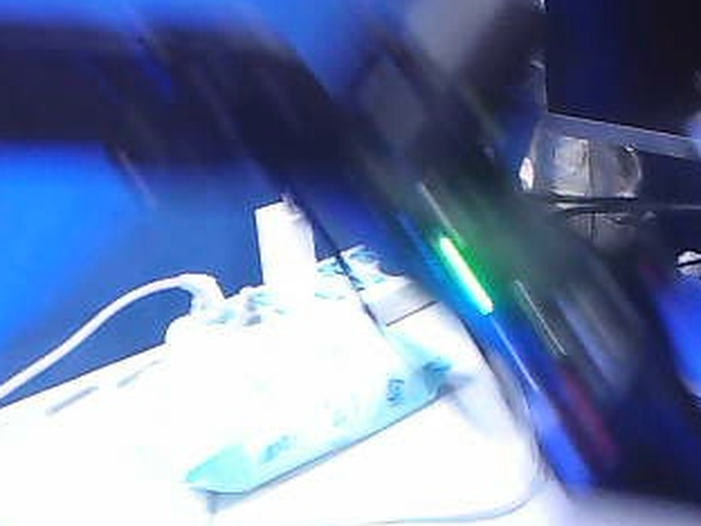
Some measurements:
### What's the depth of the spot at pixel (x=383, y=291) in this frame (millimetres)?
894

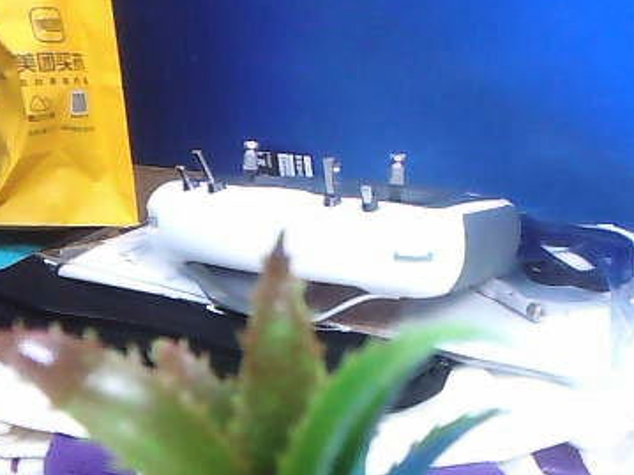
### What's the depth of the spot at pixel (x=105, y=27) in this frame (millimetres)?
424

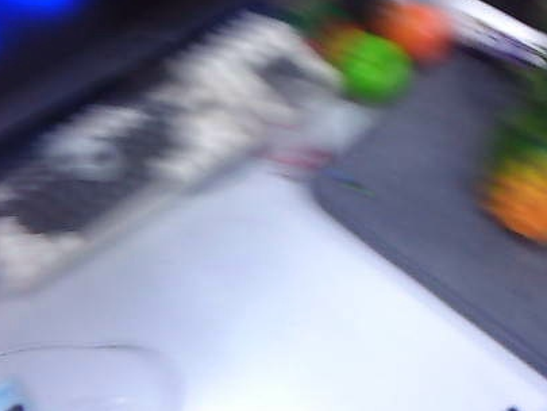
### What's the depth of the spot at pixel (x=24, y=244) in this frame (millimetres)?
661

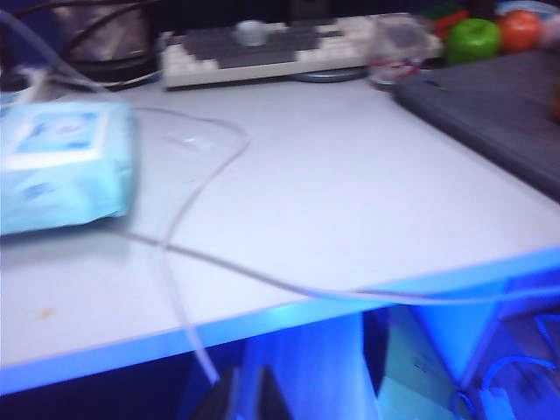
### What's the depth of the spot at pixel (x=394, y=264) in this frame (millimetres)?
300

